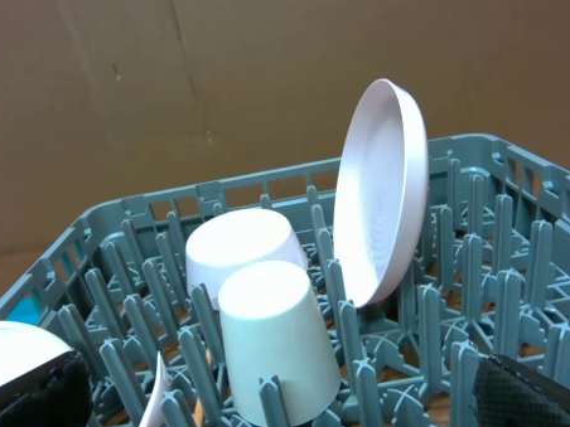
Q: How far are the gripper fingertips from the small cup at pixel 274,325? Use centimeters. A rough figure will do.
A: 13
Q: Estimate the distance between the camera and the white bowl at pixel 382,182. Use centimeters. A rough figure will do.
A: 35
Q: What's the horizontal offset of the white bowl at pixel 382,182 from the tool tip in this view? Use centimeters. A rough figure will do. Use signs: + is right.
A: +8
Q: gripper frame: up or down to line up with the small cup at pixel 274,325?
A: down
